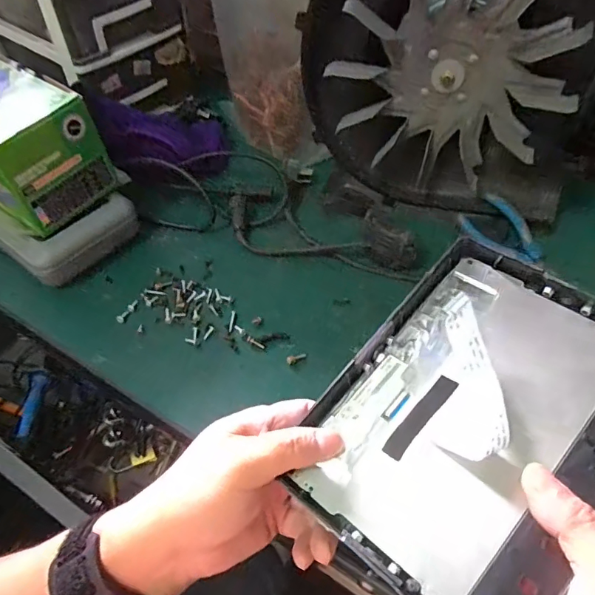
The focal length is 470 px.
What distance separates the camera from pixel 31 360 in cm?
65.6

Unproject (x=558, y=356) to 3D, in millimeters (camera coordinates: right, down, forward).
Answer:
(140, 33, 253)

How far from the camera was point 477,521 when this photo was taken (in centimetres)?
21.7

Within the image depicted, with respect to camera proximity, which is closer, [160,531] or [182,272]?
[160,531]

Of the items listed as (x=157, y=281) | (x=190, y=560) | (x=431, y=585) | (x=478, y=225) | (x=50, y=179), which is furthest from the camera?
(x=478, y=225)

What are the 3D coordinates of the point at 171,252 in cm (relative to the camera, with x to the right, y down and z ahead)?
(-13.9, -4.7, 52.1)

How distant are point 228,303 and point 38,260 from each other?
193mm

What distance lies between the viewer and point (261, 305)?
0.472m

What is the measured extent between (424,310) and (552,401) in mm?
86

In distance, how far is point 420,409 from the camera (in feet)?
0.820

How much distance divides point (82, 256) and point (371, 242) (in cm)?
30.1

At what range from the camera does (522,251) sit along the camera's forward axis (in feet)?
1.638

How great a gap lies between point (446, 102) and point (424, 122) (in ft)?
0.094

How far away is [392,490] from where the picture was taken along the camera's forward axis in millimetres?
229

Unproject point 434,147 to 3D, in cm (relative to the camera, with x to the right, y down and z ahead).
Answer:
(14.5, -15.6, 52.3)

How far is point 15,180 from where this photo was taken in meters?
0.426

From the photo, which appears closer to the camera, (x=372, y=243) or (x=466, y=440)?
(x=466, y=440)

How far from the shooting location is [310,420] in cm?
25.3

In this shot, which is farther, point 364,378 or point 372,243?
point 372,243

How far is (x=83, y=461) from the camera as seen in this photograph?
0.535 meters

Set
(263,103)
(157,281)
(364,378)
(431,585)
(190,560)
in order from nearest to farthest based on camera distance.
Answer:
(431,585) < (190,560) < (364,378) < (157,281) < (263,103)

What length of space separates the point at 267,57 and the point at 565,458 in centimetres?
55.4

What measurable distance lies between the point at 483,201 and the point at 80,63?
0.500 metres
